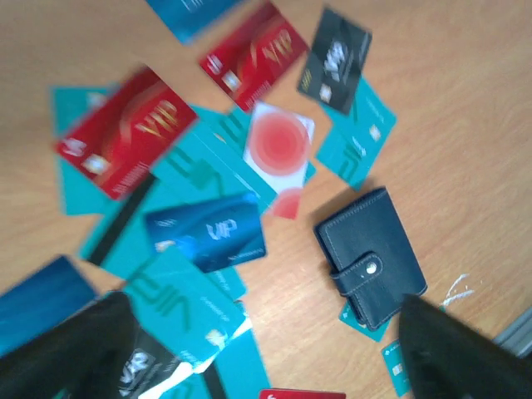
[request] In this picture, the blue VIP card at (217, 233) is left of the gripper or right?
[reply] left
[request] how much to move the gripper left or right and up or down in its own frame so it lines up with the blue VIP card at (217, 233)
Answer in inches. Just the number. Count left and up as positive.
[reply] (1.5, -2.3)
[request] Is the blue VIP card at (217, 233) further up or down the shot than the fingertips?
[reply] Up.
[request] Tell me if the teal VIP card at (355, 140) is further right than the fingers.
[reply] Yep.
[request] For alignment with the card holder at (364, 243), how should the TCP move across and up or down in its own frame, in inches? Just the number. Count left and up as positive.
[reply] (-3.2, -3.2)
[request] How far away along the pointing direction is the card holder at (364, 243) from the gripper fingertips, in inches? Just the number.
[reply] 6.3
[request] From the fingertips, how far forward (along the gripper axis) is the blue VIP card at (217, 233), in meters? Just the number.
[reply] 0.137
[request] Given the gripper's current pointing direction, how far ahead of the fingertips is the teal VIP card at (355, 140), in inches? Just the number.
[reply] 8.4
